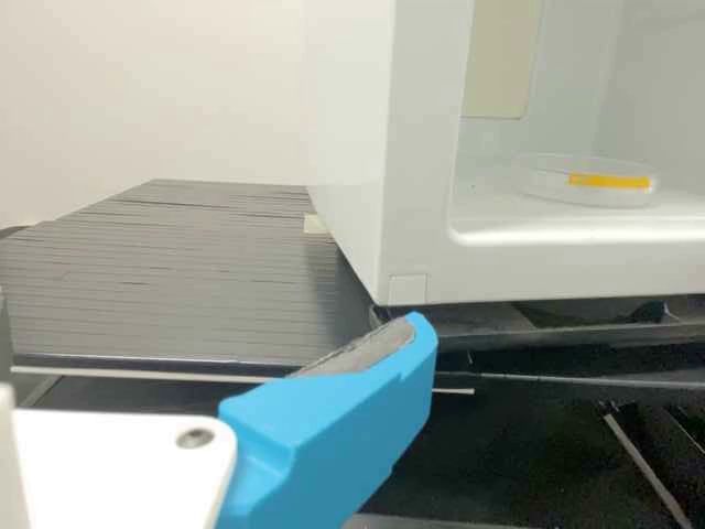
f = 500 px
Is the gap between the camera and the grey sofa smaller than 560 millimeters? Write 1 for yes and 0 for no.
Not in this picture

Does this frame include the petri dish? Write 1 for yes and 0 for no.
1

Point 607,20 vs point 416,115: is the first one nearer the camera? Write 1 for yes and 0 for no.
0

